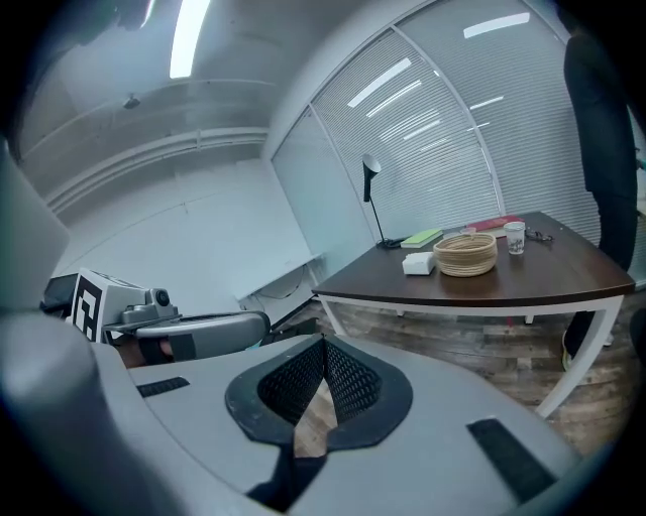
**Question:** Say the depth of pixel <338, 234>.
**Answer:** 68.0 inches.

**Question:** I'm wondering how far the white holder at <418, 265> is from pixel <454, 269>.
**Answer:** 5.0 inches.

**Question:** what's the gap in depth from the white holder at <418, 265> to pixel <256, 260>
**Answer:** 54.5 inches.

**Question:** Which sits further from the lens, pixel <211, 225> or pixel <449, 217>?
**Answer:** Pixel <211, 225>.

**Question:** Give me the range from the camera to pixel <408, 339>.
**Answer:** 41.1 inches.

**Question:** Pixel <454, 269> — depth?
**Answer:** 15.0 inches.

